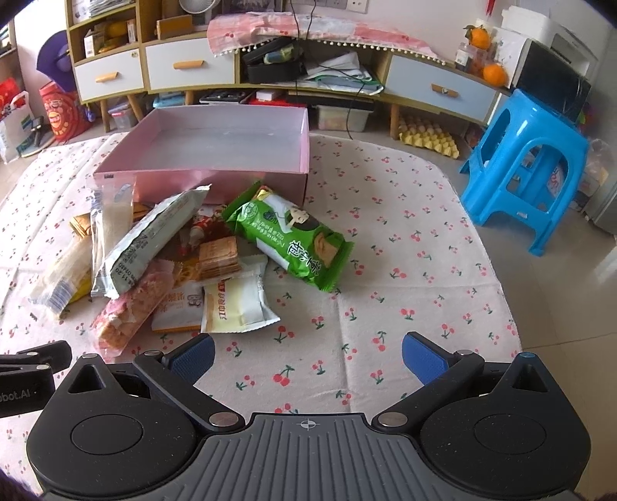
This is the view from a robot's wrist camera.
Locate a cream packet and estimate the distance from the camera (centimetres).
(x=237, y=301), 21.4 cm

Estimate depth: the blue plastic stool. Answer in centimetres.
86.0 cm

